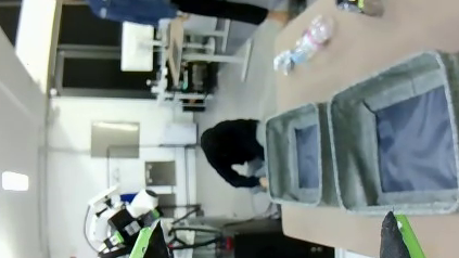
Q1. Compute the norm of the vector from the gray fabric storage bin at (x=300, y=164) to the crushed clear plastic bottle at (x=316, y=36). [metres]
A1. 0.340 meters

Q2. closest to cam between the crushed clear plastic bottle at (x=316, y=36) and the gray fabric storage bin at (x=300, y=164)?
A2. the crushed clear plastic bottle

